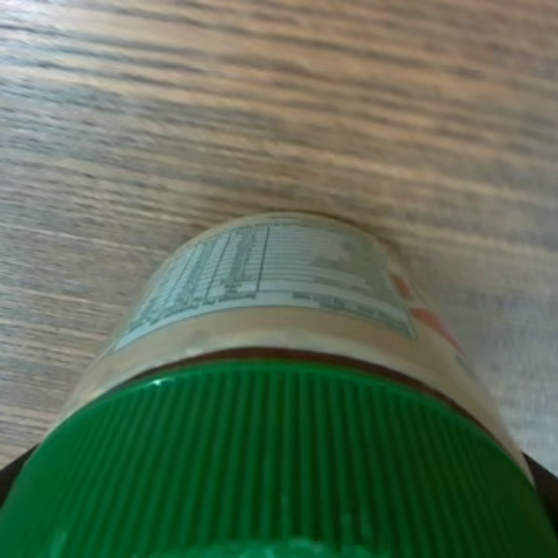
**What's the fingertip-to-target distance if the target is the green lid located at column 250, row 457 (mm)?**
46 millimeters.

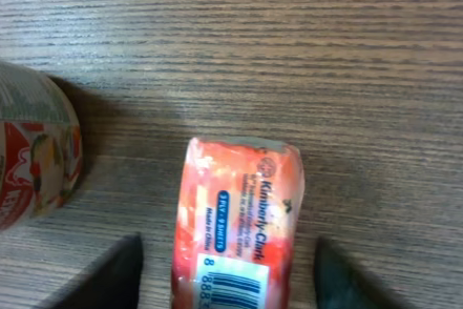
**What's the fingertip-to-target distance if the target is the package located at column 241, row 191 (mm)?**
28 millimeters.

